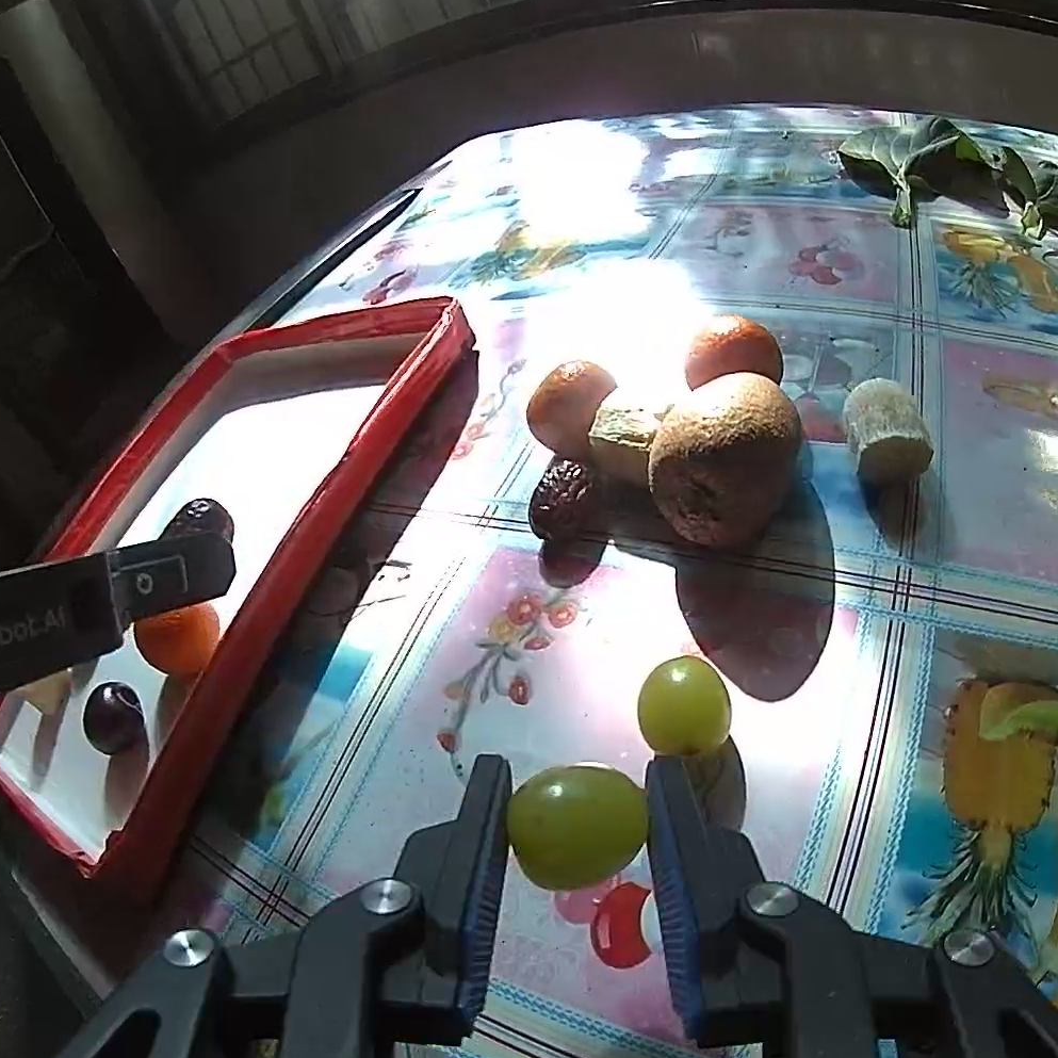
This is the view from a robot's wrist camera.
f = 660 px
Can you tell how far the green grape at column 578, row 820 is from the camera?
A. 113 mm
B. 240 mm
A
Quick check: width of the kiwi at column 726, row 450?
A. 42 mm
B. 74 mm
A
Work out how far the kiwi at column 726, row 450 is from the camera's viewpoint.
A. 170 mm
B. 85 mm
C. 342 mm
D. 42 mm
A
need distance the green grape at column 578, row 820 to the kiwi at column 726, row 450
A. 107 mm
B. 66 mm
A
